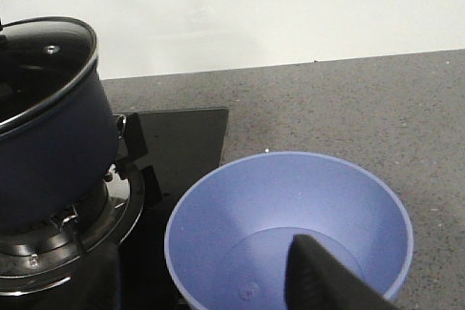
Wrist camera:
Q1. The pot @ x=6, y=135 is to the right of the end effector, true? True or false?
A1. false

Q2. Determine the axial distance between the fingertips and the pot @ x=6, y=135. (Unit: centimetres) Number only.
A2. 18.0

Q3. Along the approach axis, how far is the lighter blue bowl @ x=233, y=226 ahead of the jaws, in centimetres? Number only.
A3. 21.7

